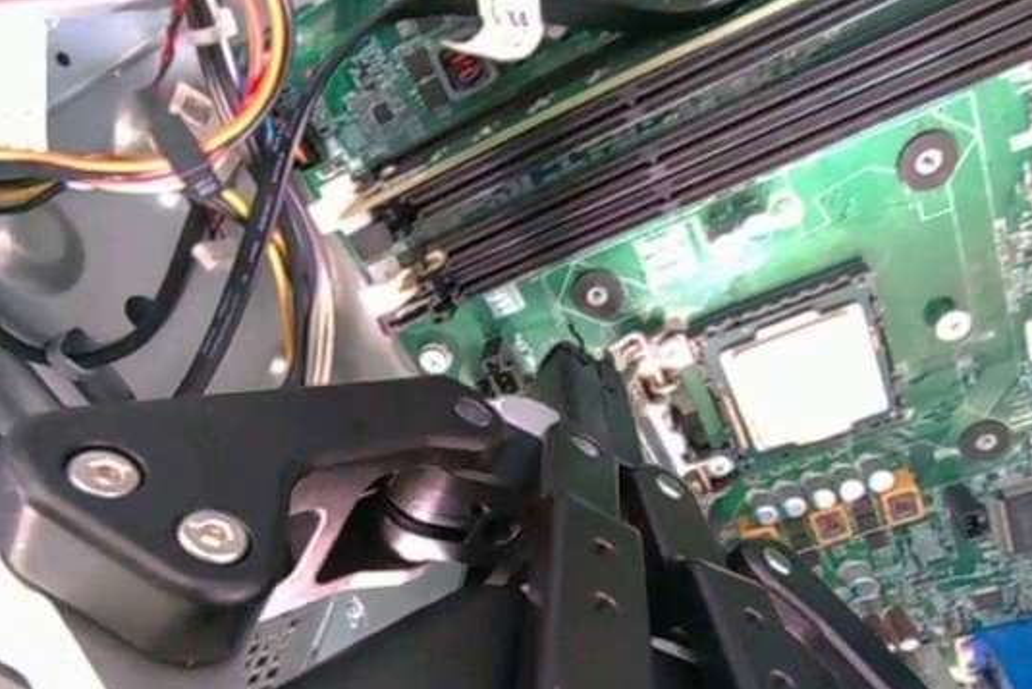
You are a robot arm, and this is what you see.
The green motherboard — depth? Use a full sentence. The camera sees the green motherboard at a depth of 0.169 m.
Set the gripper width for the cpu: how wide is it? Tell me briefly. In reality, the cpu is 0.035 m wide.
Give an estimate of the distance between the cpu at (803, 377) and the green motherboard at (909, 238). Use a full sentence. distance from the cpu to the green motherboard is roughly 0.038 m
